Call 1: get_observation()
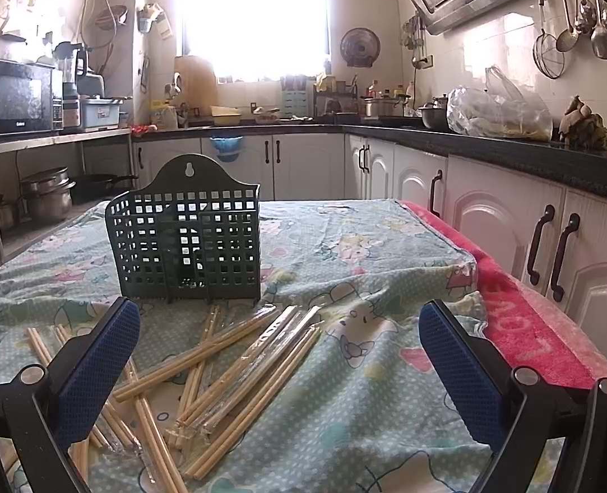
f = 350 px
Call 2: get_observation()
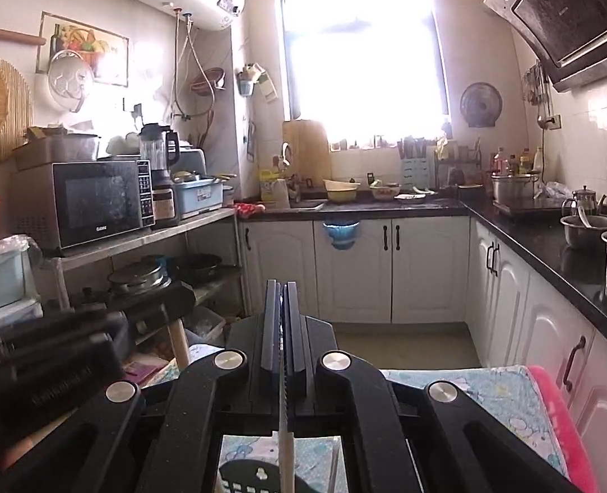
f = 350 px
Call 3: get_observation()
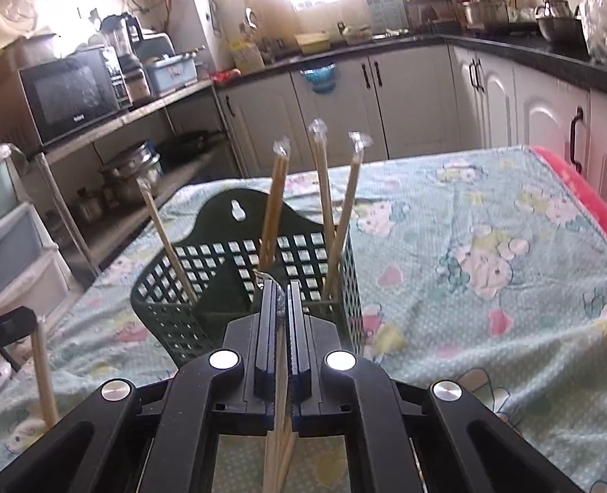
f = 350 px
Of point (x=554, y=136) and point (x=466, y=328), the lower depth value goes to point (x=466, y=328).
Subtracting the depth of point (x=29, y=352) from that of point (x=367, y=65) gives 30.4 inches.
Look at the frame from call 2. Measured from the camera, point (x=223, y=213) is 68.2 inches away.
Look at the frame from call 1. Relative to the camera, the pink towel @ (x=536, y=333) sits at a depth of 11.7 inches.
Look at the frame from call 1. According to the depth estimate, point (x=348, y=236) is 23.5 inches from the camera.
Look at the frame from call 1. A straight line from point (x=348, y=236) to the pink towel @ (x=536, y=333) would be 14.3 inches long.
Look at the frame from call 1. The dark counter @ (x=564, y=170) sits 14.2 inches from the camera.
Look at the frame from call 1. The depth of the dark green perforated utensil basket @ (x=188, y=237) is 14.5 inches.
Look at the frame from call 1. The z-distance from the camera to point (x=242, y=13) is 84.2 inches.
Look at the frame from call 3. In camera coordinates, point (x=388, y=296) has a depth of 13.8 inches.
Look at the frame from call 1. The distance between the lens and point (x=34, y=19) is 41.6 inches.
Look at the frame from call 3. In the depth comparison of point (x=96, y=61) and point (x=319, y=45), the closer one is point (x=96, y=61).
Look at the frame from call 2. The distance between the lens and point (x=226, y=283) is 76.8 inches.
